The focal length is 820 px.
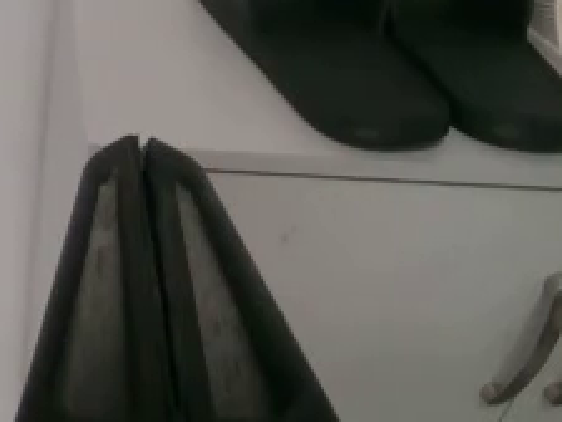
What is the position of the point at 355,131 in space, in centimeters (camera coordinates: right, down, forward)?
(2.6, -3.1, 33.4)

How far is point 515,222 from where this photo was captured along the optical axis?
0.378m

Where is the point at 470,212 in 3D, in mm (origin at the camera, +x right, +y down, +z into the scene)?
(75, 0, 367)

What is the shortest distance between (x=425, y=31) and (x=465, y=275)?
0.118m

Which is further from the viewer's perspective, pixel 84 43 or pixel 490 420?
pixel 490 420

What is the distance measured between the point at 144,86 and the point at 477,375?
22.6 centimetres

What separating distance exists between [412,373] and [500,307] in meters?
0.052

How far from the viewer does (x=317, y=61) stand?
1.206 ft

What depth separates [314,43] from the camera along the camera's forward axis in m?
0.380

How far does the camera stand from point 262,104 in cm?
34.6

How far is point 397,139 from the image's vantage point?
342 mm

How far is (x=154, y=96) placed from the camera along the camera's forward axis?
327 millimetres

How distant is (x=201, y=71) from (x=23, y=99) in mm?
260

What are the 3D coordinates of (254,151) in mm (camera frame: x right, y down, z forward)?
(-11, -22, 316)

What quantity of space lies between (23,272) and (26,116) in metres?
0.143

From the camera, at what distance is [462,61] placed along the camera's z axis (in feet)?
1.302

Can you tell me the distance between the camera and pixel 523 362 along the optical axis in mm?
430

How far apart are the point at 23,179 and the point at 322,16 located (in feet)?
0.987

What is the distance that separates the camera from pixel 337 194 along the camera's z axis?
1.115ft
